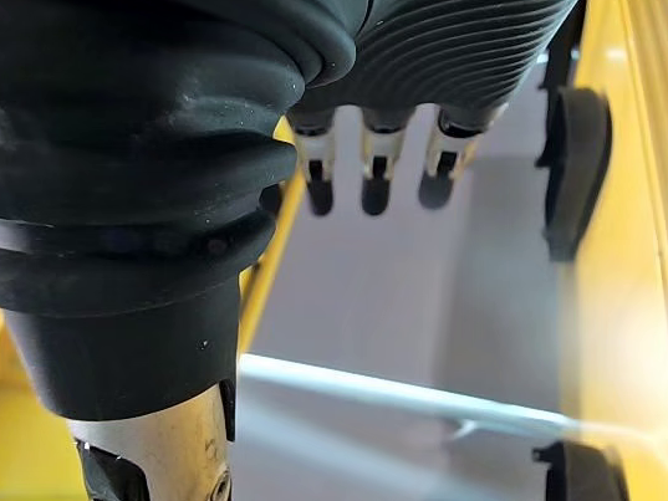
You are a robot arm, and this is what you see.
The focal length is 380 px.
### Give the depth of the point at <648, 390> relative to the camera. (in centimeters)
About 23.5 cm from the camera.

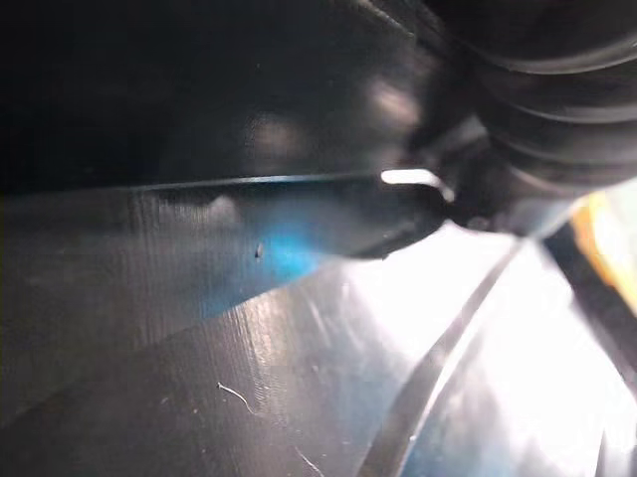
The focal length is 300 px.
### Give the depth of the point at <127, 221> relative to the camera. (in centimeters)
About 6.9 cm from the camera.

